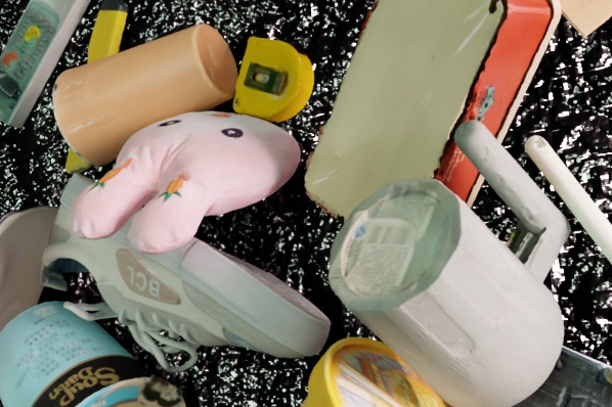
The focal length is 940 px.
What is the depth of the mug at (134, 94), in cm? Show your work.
Endpoints: (59, 129), (227, 45)
Real span ≈ 14.0 cm
Span in pixels = √((227 − 59)² + (129 − 45)²) = 188 px
Depth = focal length × real span / span in pixels = 940 × 14.0 / 188 = 70.0 cm
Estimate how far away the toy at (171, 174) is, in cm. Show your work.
Endpoints: (79, 236), (276, 125)
Real span ≈ 14.6 cm
Span in pixels = √((276 − 79)² + (236 − 125)²) = 226 px
Depth = focal length × real span / span in pixels = 940 × 14.6 / 226 = 60.7 cm
